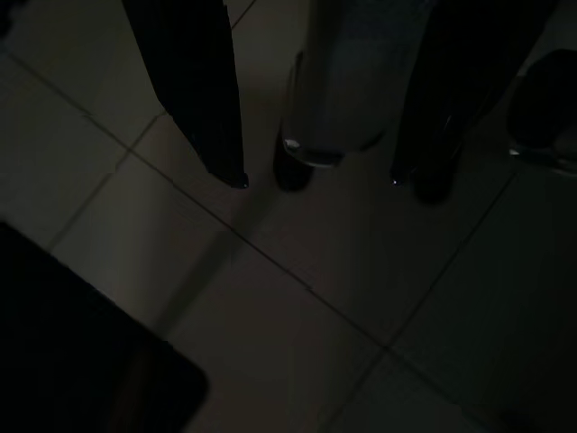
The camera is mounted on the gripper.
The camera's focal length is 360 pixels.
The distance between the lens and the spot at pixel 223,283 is 667 mm.
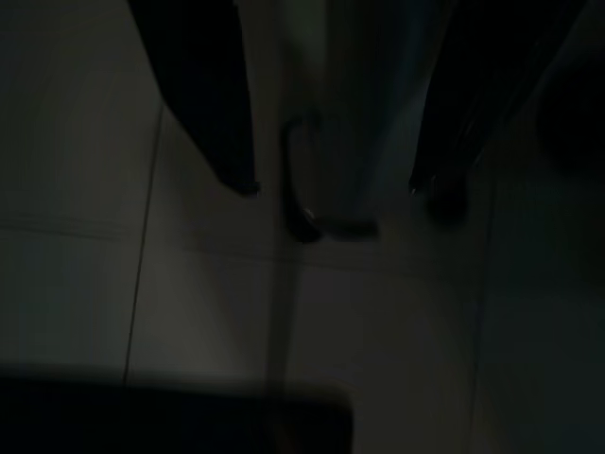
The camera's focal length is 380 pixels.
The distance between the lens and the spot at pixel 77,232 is 642 mm.
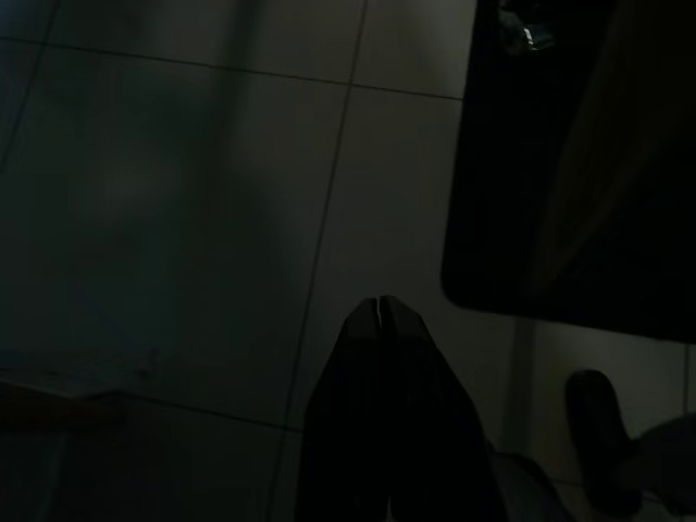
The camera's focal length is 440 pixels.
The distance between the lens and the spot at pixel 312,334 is 711 mm.
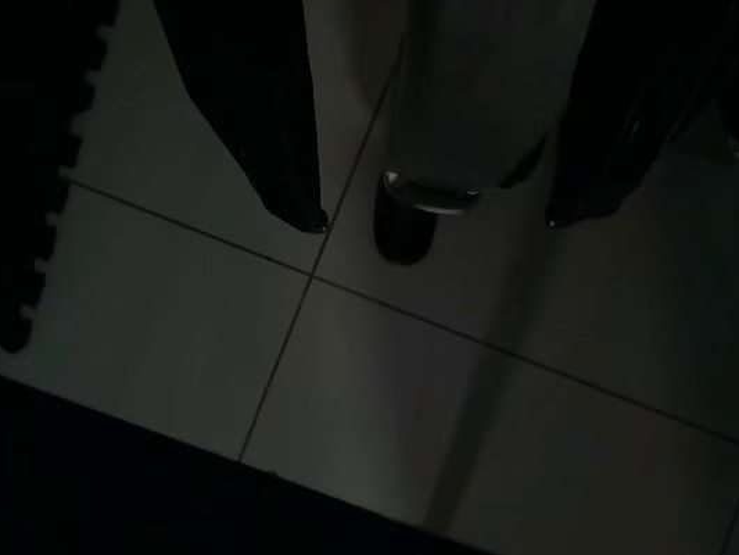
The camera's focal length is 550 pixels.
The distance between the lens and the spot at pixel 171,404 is 672 mm.
